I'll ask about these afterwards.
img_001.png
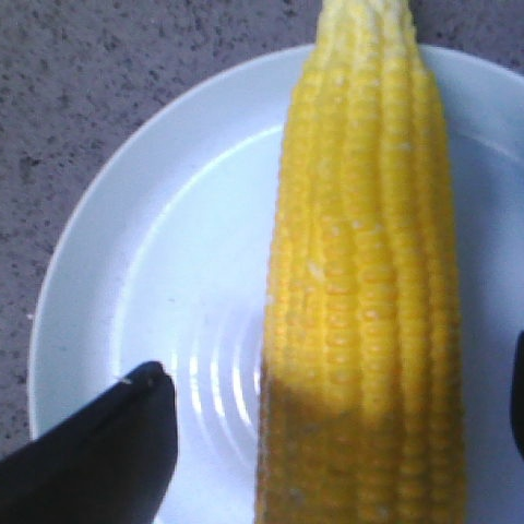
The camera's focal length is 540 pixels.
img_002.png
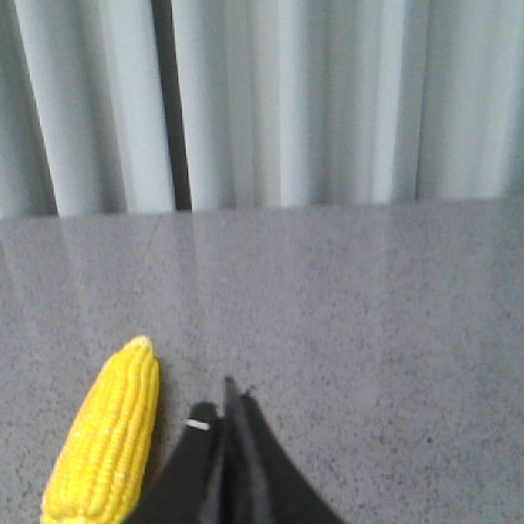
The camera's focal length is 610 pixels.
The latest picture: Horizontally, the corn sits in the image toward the left.
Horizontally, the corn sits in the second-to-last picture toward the right.
